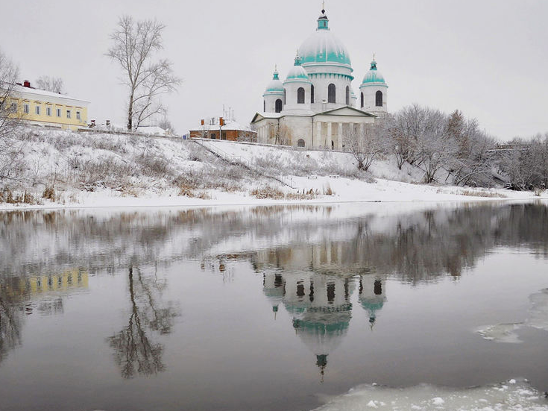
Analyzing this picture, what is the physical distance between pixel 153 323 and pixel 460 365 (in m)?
4.01

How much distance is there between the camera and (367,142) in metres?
66.6

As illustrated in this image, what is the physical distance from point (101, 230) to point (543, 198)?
53.9m

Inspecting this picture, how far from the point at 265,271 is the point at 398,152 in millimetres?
64551

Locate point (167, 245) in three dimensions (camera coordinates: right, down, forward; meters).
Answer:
(-3.13, 1.18, 15.47)

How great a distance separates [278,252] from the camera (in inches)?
568

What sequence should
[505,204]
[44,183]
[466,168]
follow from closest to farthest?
1. [44,183]
2. [505,204]
3. [466,168]

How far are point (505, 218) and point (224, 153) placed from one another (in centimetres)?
3030

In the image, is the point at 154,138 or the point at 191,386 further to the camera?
the point at 154,138

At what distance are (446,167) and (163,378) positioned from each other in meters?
73.5

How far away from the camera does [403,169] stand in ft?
239

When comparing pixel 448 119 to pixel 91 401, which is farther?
pixel 448 119

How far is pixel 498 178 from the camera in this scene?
80.7 meters

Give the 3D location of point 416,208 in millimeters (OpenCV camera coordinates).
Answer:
(9637, 196, 37050)

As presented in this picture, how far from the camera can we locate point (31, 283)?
32.7 ft

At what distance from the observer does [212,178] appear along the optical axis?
146 feet

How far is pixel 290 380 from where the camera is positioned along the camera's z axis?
5555 mm

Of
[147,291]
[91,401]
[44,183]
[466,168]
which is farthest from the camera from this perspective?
[466,168]

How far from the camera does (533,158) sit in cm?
7647

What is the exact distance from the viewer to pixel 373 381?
561 cm

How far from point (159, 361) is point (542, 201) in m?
53.7

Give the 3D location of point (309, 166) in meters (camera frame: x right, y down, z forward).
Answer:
(3.59, -4.02, 55.65)

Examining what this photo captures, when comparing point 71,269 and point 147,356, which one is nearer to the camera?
point 147,356
